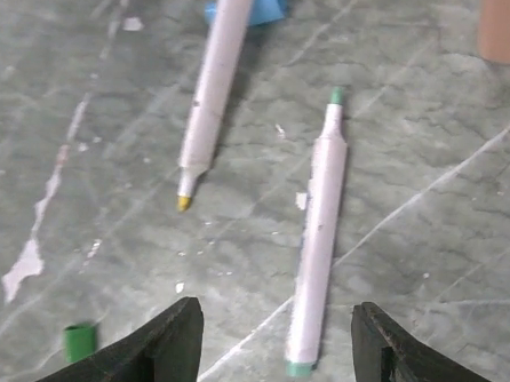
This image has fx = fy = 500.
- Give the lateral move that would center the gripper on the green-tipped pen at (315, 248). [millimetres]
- 13 millimetres to the right
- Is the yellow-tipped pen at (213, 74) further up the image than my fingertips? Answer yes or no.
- yes
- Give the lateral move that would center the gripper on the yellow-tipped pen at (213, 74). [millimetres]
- 26 millimetres to the left
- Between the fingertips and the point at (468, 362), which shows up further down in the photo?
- the point at (468, 362)
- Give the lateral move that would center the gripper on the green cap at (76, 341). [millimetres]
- 97 millimetres to the left
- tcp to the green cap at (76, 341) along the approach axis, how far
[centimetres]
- ~3.4 centimetres
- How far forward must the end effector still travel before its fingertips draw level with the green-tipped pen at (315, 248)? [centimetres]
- ~4.3 centimetres
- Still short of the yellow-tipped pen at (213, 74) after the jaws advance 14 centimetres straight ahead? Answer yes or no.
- no
